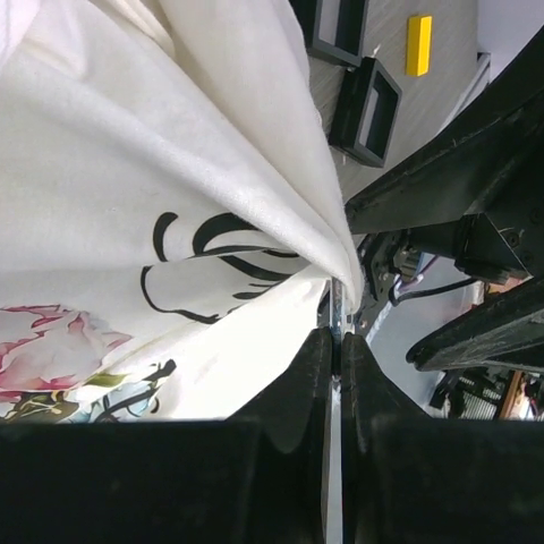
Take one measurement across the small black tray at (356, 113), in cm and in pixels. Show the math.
True span ≈ 7.5 cm
Opposite edges: (354, 158), (379, 61)
Apparent span = √((379 - 354)² + (158 - 61)²) = 100 px
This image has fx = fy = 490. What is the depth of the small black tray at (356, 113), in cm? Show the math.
Distance from the camera = focal length · true span / apparent span = 490 · 7.5 / 100 = 36.8 cm
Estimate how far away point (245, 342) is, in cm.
33.7
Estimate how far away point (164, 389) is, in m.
0.274
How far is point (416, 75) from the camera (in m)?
0.469
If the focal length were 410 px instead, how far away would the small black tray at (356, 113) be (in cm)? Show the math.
Distance from the camera = focal length · true span / apparent span = 410 · 7.5 / 100 = 30.8 cm
